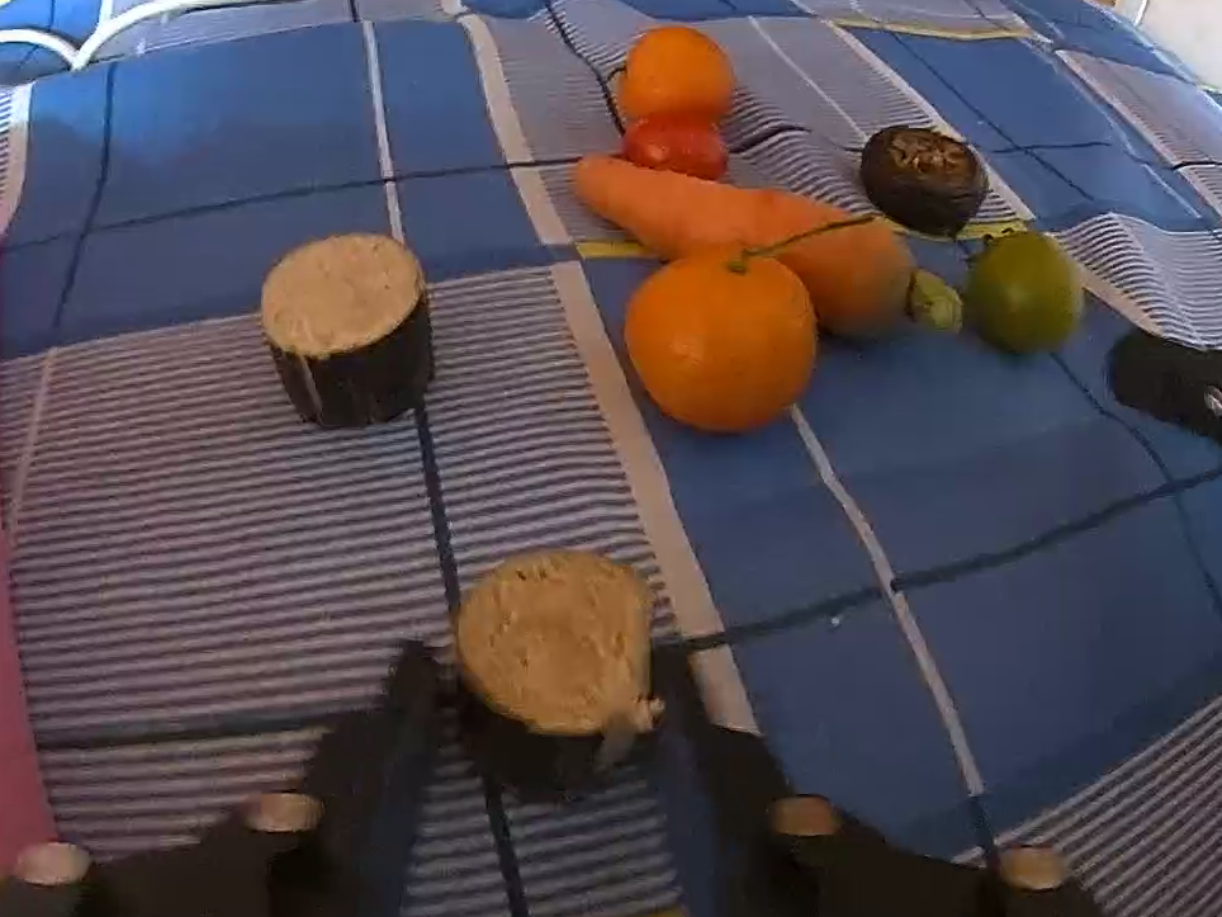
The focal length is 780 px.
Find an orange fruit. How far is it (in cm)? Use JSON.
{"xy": [718, 335], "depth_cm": 14.4}
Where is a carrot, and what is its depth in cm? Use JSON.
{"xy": [858, 272], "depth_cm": 16.4}
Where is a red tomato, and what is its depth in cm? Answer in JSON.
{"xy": [688, 146], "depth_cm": 20.1}
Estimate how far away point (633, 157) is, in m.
0.205
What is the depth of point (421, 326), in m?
0.154
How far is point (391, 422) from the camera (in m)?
0.161
